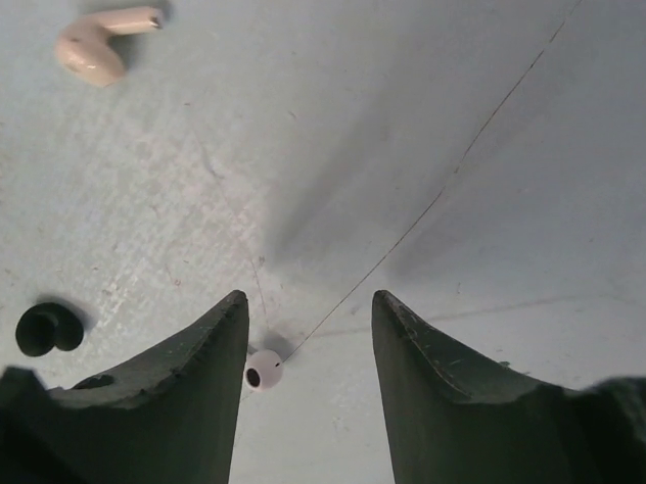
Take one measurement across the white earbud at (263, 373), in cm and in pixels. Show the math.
Actual span: about 1.6 cm
Edges: (263, 349), (263, 390)
Span in the image = 390 - 349 = 41 px
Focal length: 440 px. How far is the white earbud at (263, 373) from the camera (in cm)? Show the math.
Distance = focal length * actual span / span in the image = 440 * 1.6 / 41 = 17.2 cm
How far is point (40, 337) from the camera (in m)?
0.187
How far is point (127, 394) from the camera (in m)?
0.066
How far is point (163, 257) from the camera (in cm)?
16.6
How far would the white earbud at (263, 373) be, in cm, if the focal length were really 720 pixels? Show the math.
Distance = focal length * actual span / span in the image = 720 * 1.6 / 41 = 28.1 cm
